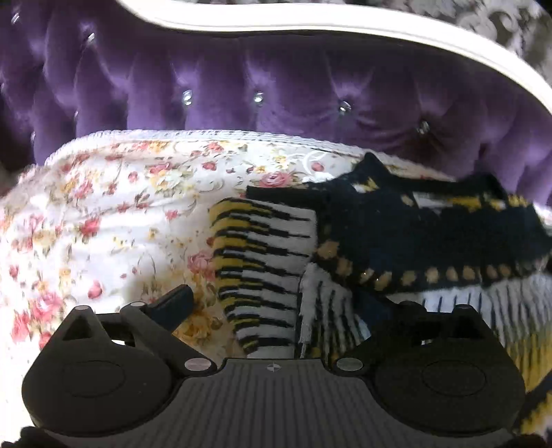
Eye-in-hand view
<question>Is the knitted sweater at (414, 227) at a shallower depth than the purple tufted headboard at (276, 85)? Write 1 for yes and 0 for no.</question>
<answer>1</answer>
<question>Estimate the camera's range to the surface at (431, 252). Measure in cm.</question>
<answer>13.9</answer>
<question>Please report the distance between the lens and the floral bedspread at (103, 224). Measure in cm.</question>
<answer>17.3</answer>
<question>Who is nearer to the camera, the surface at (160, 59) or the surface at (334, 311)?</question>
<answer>surface at (334, 311)</answer>
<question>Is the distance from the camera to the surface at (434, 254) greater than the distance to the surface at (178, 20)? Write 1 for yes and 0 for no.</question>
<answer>0</answer>
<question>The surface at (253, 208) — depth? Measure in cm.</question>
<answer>15.3</answer>
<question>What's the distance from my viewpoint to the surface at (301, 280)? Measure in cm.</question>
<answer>12.2</answer>
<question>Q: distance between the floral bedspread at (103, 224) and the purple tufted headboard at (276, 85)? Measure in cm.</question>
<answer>21.9</answer>
